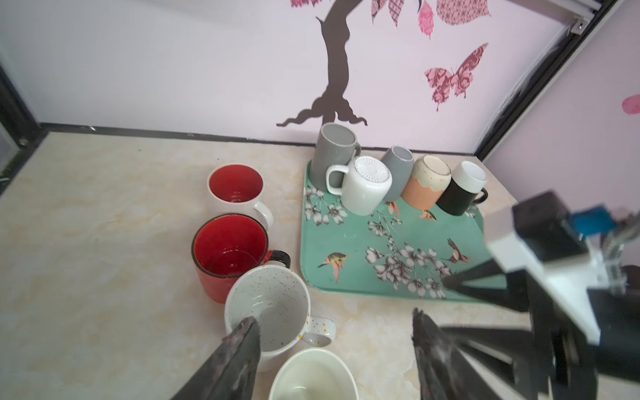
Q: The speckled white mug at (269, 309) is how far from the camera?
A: 13.5 inches
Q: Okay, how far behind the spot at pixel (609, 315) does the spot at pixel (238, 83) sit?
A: 14.7 inches
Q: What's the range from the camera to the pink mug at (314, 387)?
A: 11.5 inches
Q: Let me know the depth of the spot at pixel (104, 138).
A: 19.1 inches
